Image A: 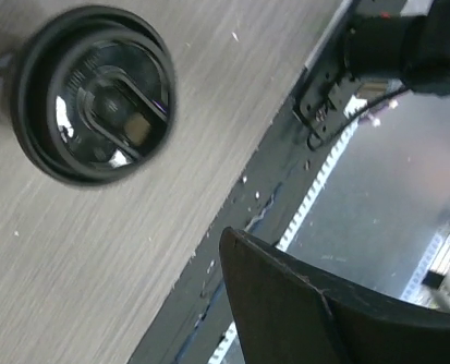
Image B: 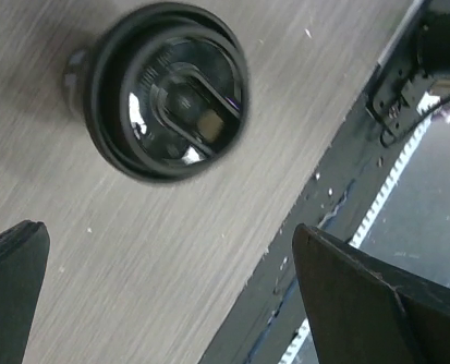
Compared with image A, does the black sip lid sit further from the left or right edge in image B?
left
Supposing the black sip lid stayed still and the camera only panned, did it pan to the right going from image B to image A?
yes
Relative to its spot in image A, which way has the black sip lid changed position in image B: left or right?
right
